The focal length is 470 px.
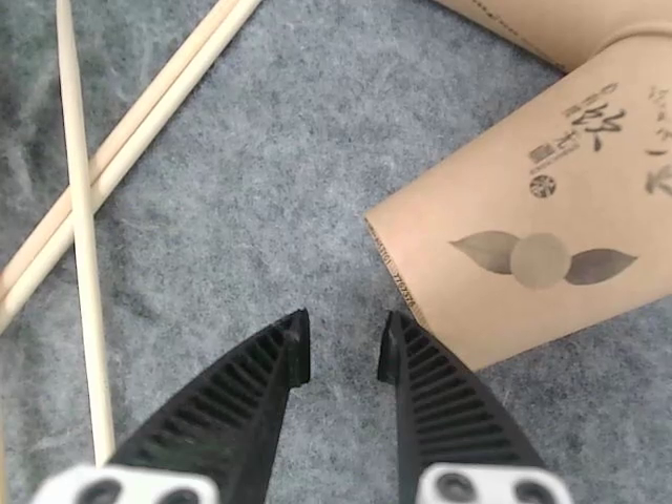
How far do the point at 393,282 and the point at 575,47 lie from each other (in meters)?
0.09

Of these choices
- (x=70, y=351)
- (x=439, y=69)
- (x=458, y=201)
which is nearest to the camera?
(x=458, y=201)

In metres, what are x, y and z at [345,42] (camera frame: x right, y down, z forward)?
(0.000, -0.077, 0.174)

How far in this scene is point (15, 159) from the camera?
15.8 centimetres

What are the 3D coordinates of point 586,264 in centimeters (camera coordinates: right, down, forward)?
(5.4, 0.3, 10.8)

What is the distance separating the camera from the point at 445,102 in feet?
0.57

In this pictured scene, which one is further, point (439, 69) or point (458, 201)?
point (439, 69)

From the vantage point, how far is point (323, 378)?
157 millimetres

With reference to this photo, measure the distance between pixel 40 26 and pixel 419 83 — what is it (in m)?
0.14

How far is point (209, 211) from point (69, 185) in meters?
0.05

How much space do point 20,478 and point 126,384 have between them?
0.137ft

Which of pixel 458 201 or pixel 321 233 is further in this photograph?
pixel 321 233

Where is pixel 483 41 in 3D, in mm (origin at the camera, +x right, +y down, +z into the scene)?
(51, -79, 178)

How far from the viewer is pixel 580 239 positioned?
107 millimetres

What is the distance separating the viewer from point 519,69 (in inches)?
6.98

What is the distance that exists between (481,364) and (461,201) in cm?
4.4

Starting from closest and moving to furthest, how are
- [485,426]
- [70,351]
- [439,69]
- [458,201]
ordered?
[485,426] → [458,201] → [70,351] → [439,69]

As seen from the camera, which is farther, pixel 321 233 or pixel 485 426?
pixel 321 233

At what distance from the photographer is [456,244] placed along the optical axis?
0.11 metres

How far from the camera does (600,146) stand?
0.11m

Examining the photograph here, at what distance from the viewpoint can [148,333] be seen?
155 millimetres

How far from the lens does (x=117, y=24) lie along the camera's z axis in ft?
0.55

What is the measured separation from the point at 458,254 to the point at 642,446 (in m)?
0.11
